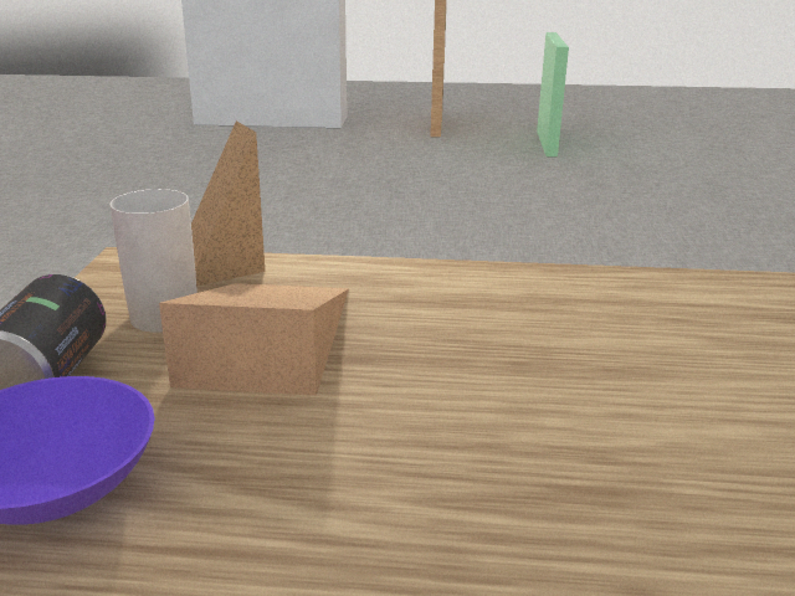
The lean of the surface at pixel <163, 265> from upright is 1 deg.
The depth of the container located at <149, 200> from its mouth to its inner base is 11.1 cm.
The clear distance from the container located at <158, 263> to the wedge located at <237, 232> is 3.4 cm.
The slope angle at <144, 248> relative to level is 89 deg.
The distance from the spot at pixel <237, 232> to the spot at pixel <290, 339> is 24.1 cm.
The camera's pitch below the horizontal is 26 deg.
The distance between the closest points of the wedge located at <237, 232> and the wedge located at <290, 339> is 1.3 cm.
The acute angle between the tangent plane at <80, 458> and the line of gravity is 89 deg.
